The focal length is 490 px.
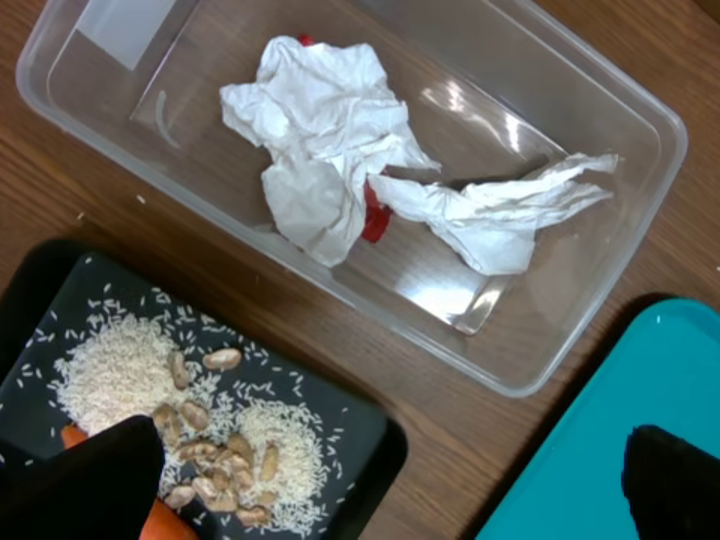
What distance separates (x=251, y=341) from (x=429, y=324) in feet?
0.422

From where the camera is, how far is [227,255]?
351mm

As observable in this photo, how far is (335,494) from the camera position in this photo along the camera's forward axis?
361mm

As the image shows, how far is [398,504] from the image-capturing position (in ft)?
1.210

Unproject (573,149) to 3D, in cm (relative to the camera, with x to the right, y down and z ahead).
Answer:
(15.5, -8.7, 34.1)

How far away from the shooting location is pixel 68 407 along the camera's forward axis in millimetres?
347

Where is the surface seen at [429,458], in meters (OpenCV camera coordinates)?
(0.054, 0.144, 0.367)

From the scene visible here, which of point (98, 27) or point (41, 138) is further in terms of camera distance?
point (41, 138)

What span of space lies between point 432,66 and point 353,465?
11.71 inches

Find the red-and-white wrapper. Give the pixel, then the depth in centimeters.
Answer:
[375,224], 32.0 centimeters

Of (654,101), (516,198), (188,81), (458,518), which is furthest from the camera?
(458,518)

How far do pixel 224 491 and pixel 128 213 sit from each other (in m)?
0.206

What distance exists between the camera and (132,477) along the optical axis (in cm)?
8.9

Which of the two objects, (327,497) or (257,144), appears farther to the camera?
(327,497)

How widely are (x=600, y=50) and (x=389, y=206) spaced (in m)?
0.206

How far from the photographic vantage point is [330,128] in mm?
309

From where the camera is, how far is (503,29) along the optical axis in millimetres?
280

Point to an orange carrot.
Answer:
(165, 519)

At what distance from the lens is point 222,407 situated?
35.2cm
